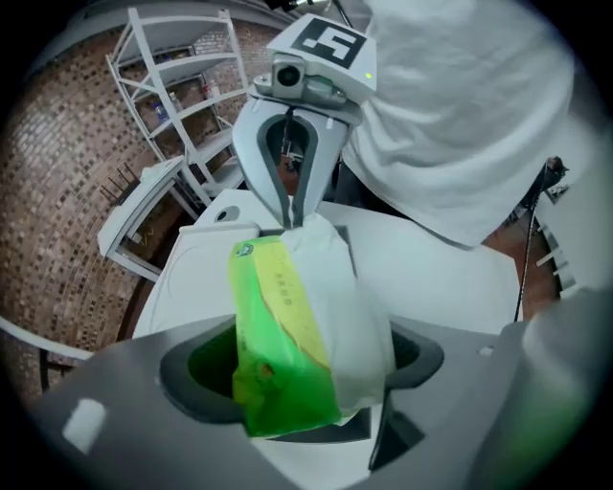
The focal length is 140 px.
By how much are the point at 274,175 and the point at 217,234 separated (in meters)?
0.136

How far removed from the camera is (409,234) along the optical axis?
0.237 meters

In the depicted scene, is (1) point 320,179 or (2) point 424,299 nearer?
(1) point 320,179

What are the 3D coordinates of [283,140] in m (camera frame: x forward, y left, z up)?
(0.125, 0.024, 0.103)

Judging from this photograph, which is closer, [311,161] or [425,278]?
[311,161]

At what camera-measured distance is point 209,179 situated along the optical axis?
1.075 meters

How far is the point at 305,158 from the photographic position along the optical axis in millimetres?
107

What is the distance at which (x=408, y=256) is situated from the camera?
0.216m

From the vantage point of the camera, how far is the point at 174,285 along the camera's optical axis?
0.149 meters

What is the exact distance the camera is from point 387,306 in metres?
0.182

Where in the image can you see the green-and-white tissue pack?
(286, 325)

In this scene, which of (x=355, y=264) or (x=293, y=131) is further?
(x=355, y=264)

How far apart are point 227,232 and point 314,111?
175 millimetres

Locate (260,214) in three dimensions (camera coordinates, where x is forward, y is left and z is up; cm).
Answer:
(30.2, 10.2, 6.2)

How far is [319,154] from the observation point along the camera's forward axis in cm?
10.7

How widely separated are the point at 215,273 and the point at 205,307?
0.042 meters

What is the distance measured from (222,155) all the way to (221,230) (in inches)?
85.40

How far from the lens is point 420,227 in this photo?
9.56 inches
